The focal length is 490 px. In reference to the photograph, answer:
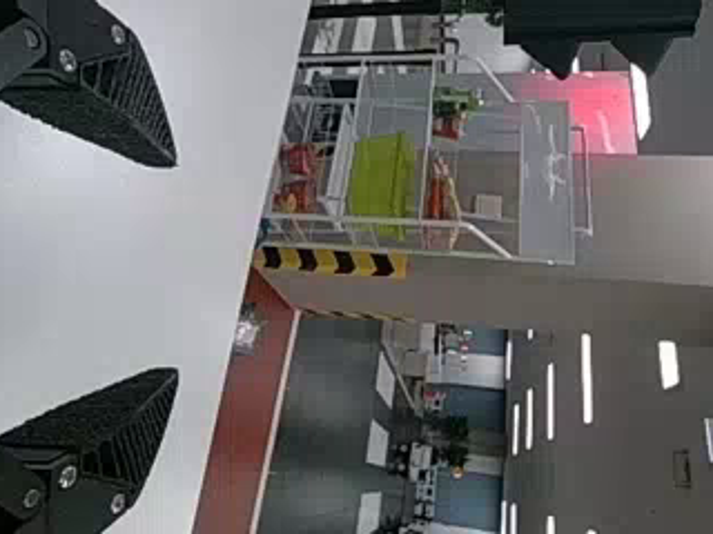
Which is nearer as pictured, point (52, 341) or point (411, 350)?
point (52, 341)

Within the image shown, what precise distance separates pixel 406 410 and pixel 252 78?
28.771ft

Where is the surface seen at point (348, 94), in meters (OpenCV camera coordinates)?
(-0.044, -0.978, 2.731)

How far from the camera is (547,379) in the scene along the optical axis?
8.23 metres

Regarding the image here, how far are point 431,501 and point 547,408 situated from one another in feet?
10.79

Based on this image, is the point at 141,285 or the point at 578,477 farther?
the point at 578,477

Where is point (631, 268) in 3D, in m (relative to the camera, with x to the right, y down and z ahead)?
(1.187, 0.005, 2.068)

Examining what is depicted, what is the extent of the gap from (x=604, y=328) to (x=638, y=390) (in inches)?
89.84

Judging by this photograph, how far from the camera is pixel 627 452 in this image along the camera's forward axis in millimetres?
4497

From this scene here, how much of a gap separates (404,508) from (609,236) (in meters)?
8.05

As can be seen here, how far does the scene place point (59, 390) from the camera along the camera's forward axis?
336 millimetres

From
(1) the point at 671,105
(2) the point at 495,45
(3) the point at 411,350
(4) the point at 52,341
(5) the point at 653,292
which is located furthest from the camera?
(2) the point at 495,45

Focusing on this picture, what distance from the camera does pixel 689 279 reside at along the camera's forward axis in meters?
2.01

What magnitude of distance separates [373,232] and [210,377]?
1.24 m

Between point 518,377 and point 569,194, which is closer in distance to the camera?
point 569,194

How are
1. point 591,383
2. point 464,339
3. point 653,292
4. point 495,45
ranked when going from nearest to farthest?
point 653,292, point 591,383, point 495,45, point 464,339

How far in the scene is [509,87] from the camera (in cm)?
273.2

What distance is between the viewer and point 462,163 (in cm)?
242.7

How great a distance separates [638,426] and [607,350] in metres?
1.20

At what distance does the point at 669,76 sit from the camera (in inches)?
164.40

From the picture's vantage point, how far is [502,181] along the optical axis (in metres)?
2.33

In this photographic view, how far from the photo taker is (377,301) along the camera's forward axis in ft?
8.98

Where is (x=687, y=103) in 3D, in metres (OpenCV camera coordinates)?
(2.663, -1.319, 3.835)
